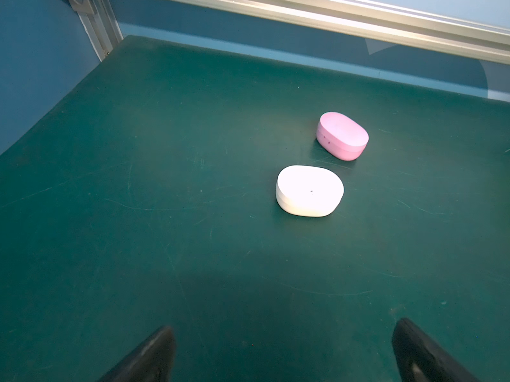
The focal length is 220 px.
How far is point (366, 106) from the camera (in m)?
0.32
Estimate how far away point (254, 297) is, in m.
0.16
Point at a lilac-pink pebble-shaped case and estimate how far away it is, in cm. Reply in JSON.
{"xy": [341, 135], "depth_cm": 23.3}
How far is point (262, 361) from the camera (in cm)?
14.1
